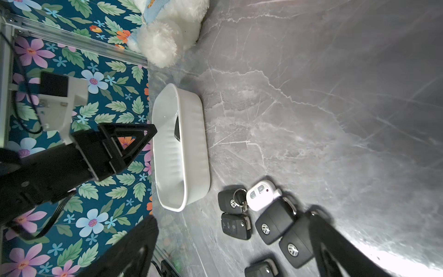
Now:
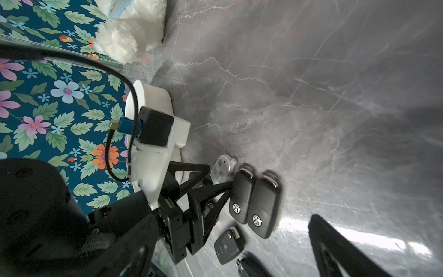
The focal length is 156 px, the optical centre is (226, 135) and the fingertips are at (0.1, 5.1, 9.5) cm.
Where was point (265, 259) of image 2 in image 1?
out of view
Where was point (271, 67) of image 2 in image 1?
[342, 97]
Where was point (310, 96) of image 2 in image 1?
[398, 143]
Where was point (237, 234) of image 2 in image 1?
[275, 269]
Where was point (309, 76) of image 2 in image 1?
[400, 119]
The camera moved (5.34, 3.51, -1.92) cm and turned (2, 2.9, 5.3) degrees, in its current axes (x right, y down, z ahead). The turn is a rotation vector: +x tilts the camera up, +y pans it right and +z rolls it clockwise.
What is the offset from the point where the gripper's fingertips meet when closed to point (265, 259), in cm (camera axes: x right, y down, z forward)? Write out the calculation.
Same point in image 1: out of view, so can't triangulate
Estimated depth ≈ 20.1 cm
Right of the camera ≈ 5.0 cm
Down from the camera ≈ 15.0 cm
Offset = (right, down, depth) − fingertips = (5.0, 15.0, 20.1) − (0.1, 5.1, 9.5) = (4.9, 9.9, 10.6) cm
Between the fingers? no
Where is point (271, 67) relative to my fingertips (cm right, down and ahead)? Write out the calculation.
Same point in image 1: (342, 97)
Lens distortion: small
Without the rotation = (342, 97) rotated by (-2, -2.9, -5.3) degrees = (326, 94)
Shift in x = 326 − 271 = 55 px
Pixels from centre = 326 − 226 = 100 px
Depth = (focal length × move right − pixels from centre × move ahead) ÷ shift = (156 × 5.34 − 100 × (-1.92)) ÷ 55 = (833.04 − (-192)) ÷ 55 = 1025.04 ÷ 55 = 18.6 cm
Right of the camera ≈ 5.3 cm
Down from the camera ≈ -7.5 cm
Offset = (right, down, depth) − fingertips = (5.3, -7.5, 18.6) − (0.1, 5.1, 9.5) = (5.2, -12.6, 9.1) cm
Between the fingers? no
